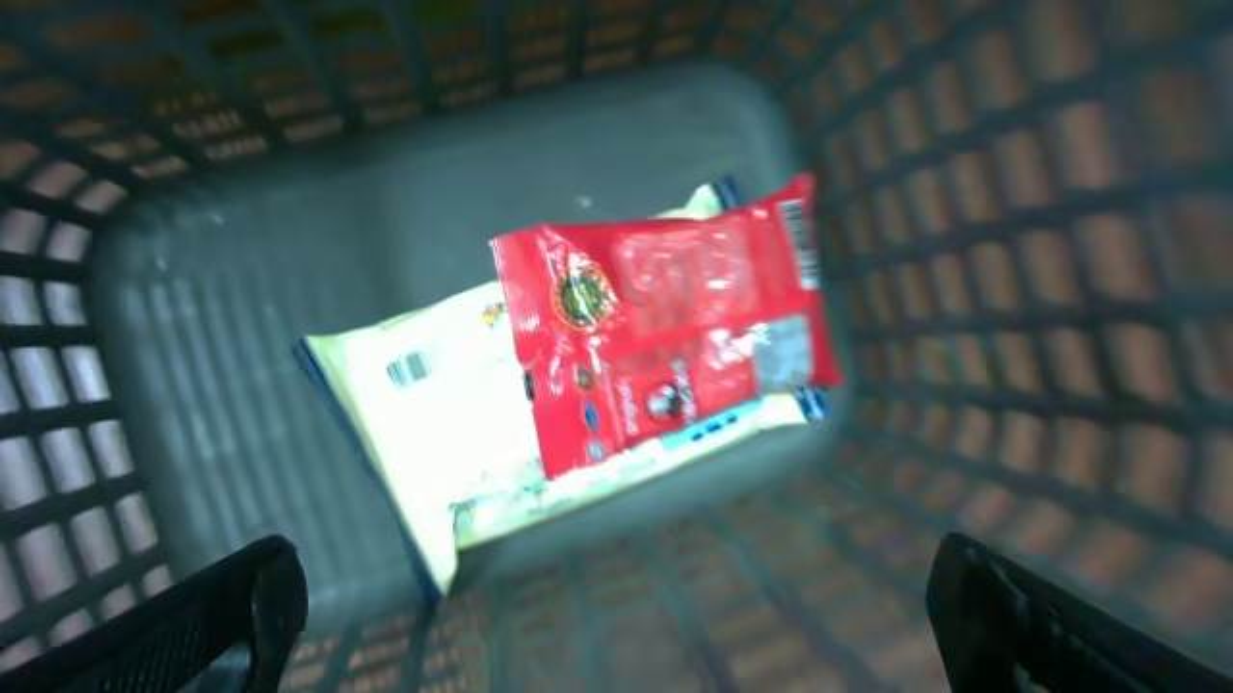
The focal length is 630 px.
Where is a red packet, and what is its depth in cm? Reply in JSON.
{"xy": [663, 316], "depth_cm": 28.7}
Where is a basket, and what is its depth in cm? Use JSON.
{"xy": [1002, 289], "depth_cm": 23.1}
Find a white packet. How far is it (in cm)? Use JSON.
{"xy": [434, 416], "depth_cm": 28.4}
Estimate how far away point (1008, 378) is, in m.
0.24
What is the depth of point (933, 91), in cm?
23.4
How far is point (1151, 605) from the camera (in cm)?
16.6
